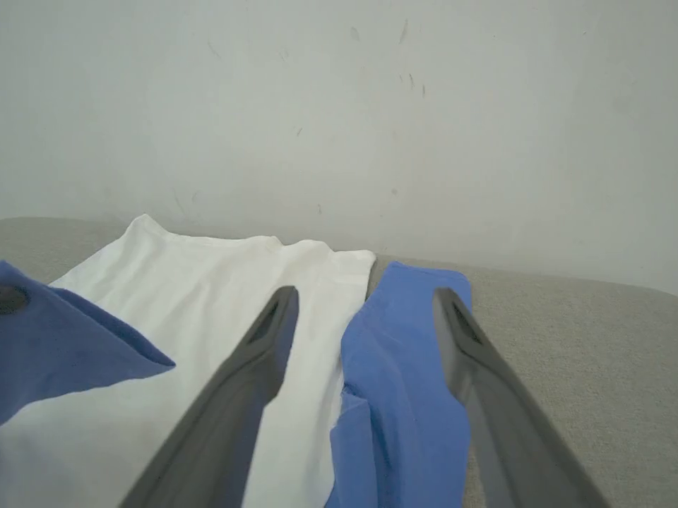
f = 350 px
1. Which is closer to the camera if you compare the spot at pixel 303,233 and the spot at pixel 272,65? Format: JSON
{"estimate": "spot at pixel 272,65"}
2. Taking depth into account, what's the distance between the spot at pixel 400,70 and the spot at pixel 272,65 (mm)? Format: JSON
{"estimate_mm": 175}
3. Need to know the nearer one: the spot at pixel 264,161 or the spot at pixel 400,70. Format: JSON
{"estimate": "spot at pixel 400,70"}
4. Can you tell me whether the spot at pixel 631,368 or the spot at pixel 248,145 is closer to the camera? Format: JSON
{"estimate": "spot at pixel 631,368"}
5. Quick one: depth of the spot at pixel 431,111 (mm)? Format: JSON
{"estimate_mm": 473}
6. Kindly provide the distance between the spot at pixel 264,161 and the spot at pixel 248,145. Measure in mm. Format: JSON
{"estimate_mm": 33}
